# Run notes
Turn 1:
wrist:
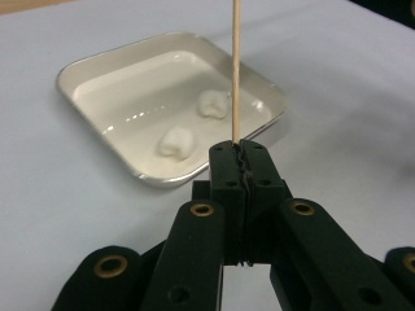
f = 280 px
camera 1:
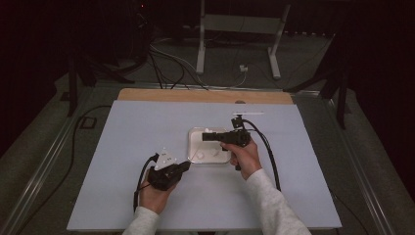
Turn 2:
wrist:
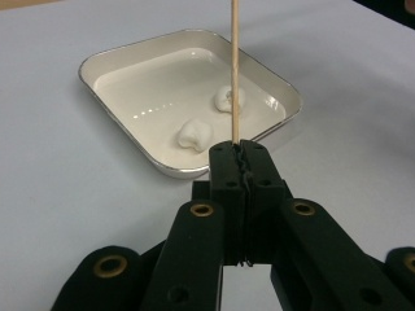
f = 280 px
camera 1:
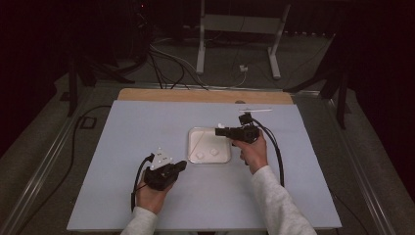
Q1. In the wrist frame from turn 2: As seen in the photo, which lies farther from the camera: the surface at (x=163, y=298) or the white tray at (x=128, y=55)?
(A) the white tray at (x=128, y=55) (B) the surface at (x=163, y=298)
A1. (A)

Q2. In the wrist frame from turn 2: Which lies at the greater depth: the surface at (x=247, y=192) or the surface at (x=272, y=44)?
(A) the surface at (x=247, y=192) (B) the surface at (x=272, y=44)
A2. (B)

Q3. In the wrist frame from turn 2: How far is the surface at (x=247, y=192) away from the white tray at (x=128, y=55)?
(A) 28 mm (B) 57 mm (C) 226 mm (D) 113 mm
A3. (C)

